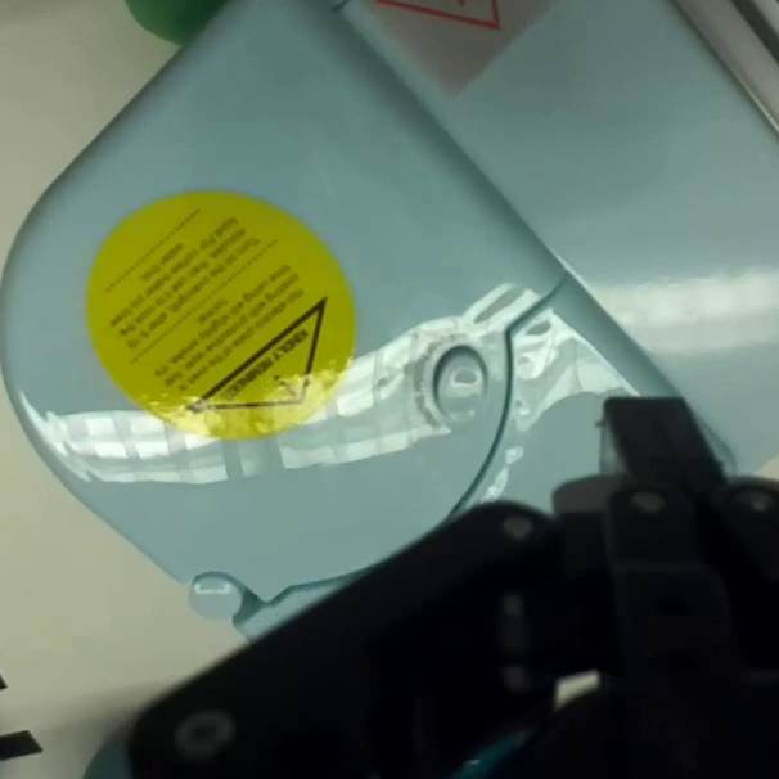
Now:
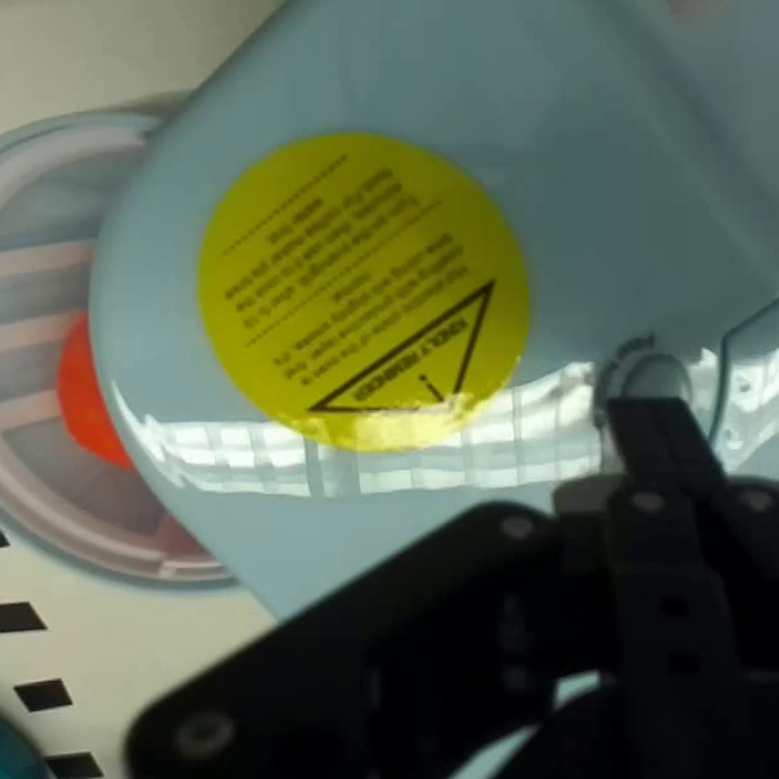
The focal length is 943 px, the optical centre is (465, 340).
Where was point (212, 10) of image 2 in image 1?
[86, 45]
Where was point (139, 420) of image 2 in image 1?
[45, 421]
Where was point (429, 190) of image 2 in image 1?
[267, 232]
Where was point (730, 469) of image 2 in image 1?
[523, 429]
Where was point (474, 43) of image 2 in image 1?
[291, 119]
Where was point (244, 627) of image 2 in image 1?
[165, 601]
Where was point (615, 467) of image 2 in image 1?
on the gripper
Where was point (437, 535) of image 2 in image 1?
on the gripper
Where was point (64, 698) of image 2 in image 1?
out of view
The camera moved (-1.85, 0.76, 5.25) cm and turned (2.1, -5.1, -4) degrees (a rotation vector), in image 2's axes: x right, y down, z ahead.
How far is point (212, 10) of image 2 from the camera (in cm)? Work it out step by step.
In image 1: (86, 45)
Lens distortion: small
With the camera's turn undone = (86, 45) rotated by (-2.1, 5.1, 4) degrees = (203, 69)
Disparity in y = 69 - 10 = 59 px
Pixels from centre = 69 - 340 = -271 px
Depth = (focal length × move down - pixels from centre × move ahead) / disparity = (943 × 0.76 - (-271) × 5.25) / 59 = (716.68 - (-1422.75)) / 59 = 2139.43 / 59 = 36.3 cm
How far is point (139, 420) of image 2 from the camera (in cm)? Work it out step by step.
In image 1: (45, 421)
Lens distortion: small
With the camera's turn undone = (45, 421) rotated by (-2.1, 5.1, 4) degrees = (135, 427)
Disparity in y = 427 - 420 = 7 px, too small to triangulate
Estimated depth ≈ 19.5 cm
